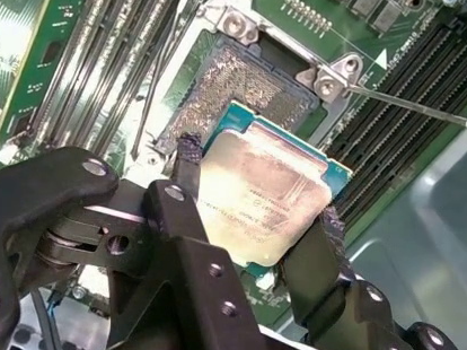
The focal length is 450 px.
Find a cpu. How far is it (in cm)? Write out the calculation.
Position in the image: (264, 194)
Edges: (198, 157), (309, 226)
Size in the image = √((309 − 198)² + (226 − 157)²) = 131 px
Physical size ≈ 4.3 cm
Depth = focal length × physical size ÷ size in the image = 450 × 4.3 ÷ 131 = 14.8 cm
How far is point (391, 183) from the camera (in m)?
0.215
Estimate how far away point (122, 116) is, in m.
0.199
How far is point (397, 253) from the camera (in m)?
0.210
